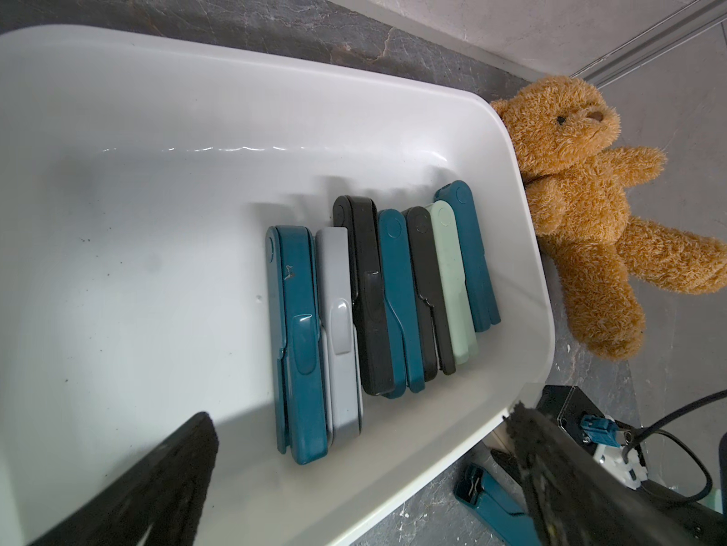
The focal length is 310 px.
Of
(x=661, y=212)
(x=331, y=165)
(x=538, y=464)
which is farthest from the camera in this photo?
(x=661, y=212)

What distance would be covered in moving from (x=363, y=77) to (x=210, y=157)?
0.116 metres

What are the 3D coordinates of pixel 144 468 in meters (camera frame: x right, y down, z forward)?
(-0.050, 0.041, 0.071)

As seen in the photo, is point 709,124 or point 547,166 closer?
point 547,166

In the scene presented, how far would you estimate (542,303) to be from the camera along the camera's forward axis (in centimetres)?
28.2

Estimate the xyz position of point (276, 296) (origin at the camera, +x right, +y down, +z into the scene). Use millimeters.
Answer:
(-57, 14, 198)

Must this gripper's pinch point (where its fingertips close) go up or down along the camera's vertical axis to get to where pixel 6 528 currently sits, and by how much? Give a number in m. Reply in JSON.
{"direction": "down", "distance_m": 0.031}

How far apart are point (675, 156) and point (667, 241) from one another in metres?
0.244

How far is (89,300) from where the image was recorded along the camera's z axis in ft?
0.557

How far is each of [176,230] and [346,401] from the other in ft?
0.498

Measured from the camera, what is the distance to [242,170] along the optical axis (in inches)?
8.60

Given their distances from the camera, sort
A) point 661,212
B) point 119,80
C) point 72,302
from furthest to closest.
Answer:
1. point 661,212
2. point 72,302
3. point 119,80

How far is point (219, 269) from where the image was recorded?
20.4 centimetres

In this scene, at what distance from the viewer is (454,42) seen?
38.6 centimetres

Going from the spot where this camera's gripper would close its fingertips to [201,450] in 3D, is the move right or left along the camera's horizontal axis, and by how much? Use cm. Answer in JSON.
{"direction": "left", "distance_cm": 4.7}

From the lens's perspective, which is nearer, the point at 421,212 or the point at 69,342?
the point at 69,342

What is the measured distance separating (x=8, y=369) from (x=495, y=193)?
33.5cm

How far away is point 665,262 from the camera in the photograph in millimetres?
348

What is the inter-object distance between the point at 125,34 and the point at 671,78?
70.8 centimetres

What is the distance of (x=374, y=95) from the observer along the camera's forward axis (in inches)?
8.53

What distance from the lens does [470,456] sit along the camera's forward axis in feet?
1.017

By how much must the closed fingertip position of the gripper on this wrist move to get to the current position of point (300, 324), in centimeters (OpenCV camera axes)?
(-4.1, -1.7, 9.8)

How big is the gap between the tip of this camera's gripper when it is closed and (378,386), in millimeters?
124

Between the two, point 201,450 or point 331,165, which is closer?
point 201,450

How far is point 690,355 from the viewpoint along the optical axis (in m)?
0.495

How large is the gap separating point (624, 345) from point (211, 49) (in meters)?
0.423

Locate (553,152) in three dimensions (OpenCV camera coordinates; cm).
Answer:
(21.4, -12.8, 33.8)
